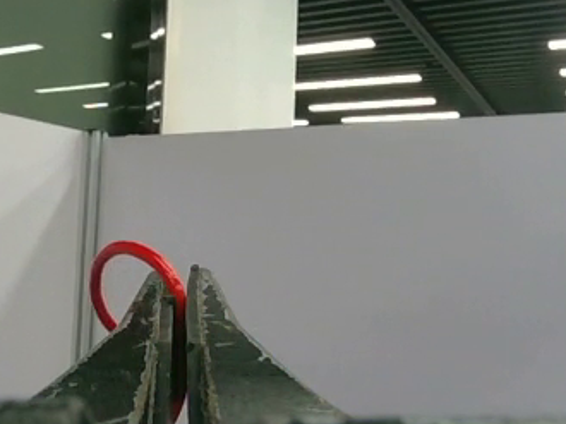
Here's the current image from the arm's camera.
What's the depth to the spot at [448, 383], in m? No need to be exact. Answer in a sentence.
The camera is separated from the spot at [448, 383] by 0.89 m.
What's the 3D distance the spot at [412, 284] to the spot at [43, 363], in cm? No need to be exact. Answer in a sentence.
Going straight from the spot at [412, 284] to the spot at [43, 363] covers 59 cm.
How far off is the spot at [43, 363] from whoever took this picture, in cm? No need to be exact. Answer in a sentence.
In this image, the depth of the spot at [43, 363] is roughly 105 cm.
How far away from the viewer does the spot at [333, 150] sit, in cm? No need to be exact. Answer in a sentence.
The camera sees the spot at [333, 150] at a depth of 98 cm.
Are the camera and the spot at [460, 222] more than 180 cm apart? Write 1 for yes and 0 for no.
0
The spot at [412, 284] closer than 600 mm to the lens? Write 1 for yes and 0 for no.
0
